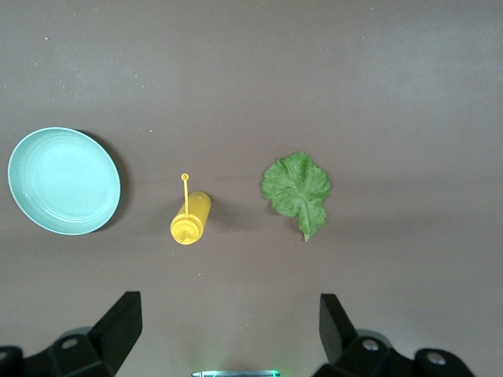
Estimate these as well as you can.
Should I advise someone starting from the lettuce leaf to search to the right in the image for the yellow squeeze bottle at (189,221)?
no
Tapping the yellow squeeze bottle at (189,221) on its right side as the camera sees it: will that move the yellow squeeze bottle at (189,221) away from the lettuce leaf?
yes
